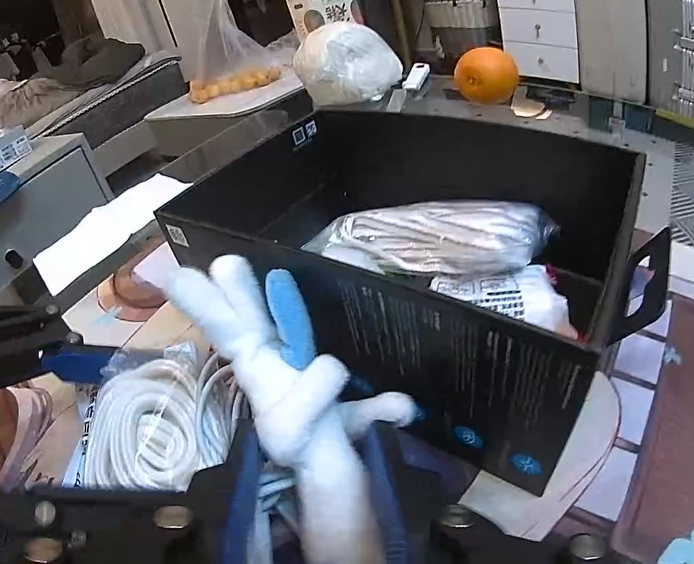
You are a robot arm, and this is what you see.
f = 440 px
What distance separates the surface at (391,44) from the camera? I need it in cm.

213 centimetres.

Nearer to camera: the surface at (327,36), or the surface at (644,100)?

The surface at (327,36).

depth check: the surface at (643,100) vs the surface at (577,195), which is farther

The surface at (643,100).

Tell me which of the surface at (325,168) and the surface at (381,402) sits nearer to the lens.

The surface at (381,402).

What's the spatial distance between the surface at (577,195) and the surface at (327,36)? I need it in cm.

40 centimetres.

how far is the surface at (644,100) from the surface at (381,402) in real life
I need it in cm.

192 centimetres.

